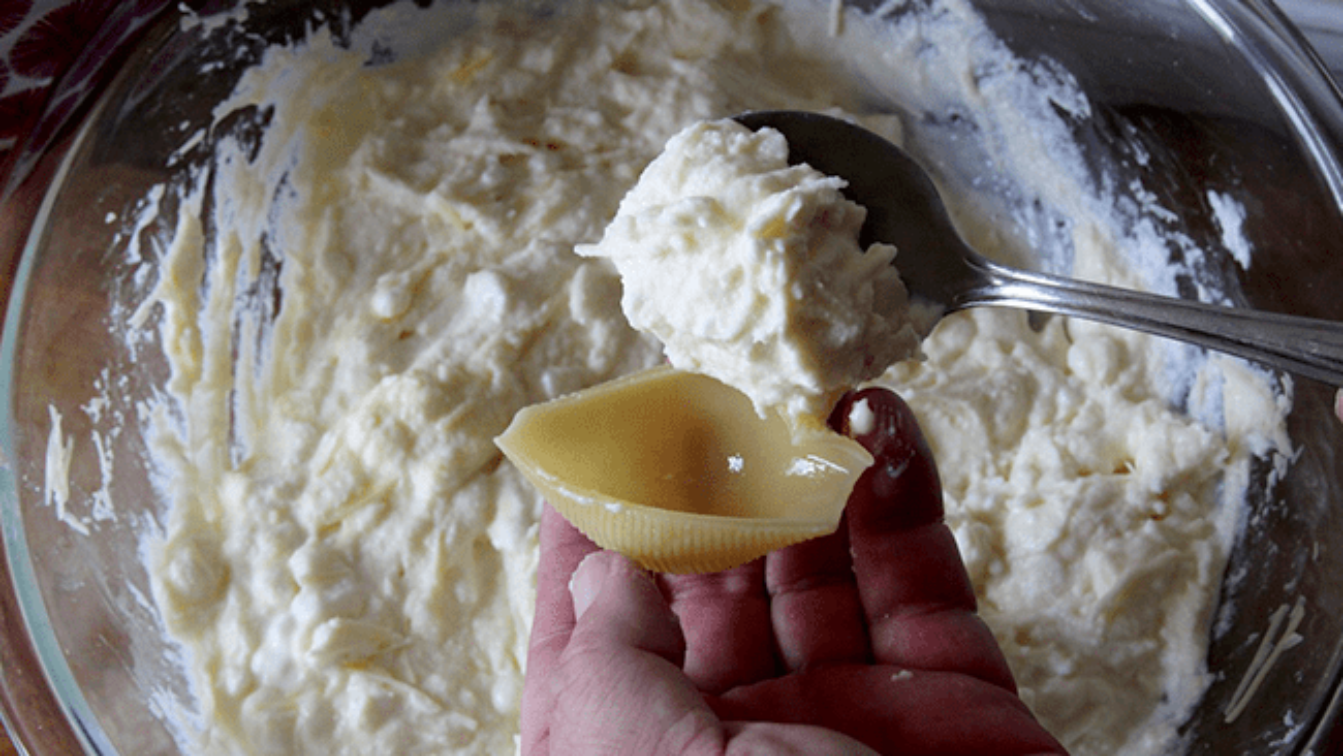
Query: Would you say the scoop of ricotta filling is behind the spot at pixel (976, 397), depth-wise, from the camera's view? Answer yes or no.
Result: No
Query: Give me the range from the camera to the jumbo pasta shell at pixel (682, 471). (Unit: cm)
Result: Approx. 25.4 centimetres
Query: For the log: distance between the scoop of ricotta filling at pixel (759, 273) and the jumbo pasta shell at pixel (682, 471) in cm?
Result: Approx. 4.6 centimetres
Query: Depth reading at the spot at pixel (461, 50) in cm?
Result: Approx. 34.4 centimetres
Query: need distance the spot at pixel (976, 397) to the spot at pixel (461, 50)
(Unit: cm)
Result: Approx. 15.0 centimetres
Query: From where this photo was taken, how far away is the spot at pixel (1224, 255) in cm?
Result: Approx. 31.4 centimetres
